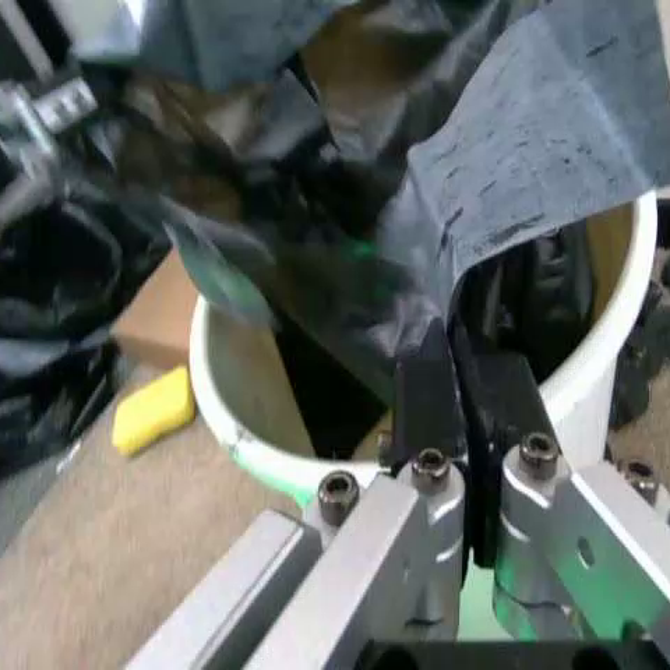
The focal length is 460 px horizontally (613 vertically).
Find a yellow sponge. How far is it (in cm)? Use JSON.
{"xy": [161, 408], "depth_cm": 63.3}
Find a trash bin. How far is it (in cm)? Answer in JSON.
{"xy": [242, 384], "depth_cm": 24.8}
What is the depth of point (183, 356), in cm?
66.5
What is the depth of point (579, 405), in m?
0.18
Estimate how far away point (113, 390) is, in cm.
73.5
